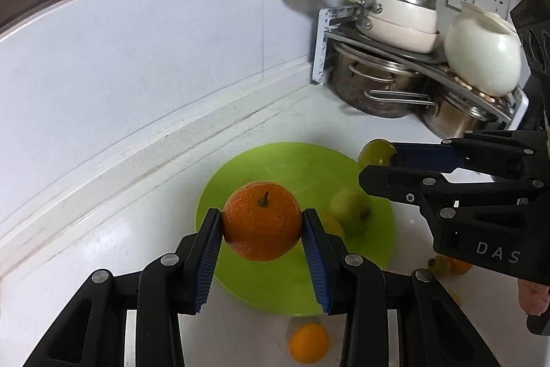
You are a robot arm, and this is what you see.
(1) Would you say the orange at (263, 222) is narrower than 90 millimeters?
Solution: Yep.
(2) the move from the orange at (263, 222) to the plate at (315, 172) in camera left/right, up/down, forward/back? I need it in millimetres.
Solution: right 69, up 5, forward 205
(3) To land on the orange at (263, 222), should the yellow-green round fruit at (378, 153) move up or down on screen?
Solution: down
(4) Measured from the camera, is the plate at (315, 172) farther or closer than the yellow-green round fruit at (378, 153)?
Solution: farther
